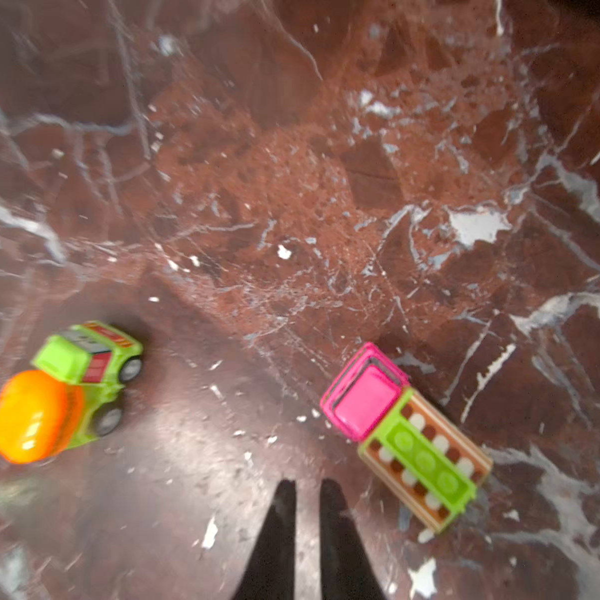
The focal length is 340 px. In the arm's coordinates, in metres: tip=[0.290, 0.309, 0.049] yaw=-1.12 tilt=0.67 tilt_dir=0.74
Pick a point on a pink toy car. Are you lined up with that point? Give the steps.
Pink toy car: pixel (360, 396)
Going straight down, the gripper lands at: (320, 456)
Error right in the image ≈ 0.017 m
Error up in the image ≈ 0.024 m
Image right, in the arm's axes = (cos(yaw), sin(yaw)) = (cos(-1.12), sin(-1.12)) = (0.436, -0.900)
Image up, in the arm's axes = (-sin(yaw), cos(yaw)) = (0.900, 0.436)
Move = error right · image right + error up · image up = 0.017 · (0.436, -0.900) + 0.024 · (0.900, 0.436) = (0.029, -0.005) m
New position = tip + move = (0.290, 0.309) + (0.029, -0.005) = (0.319, 0.304) m
Distance to move = √(0.029² + (-0.005)²) = 0.029 m
Lined up (within 0.02 m)? 0.029 ≥ 0.02, so no
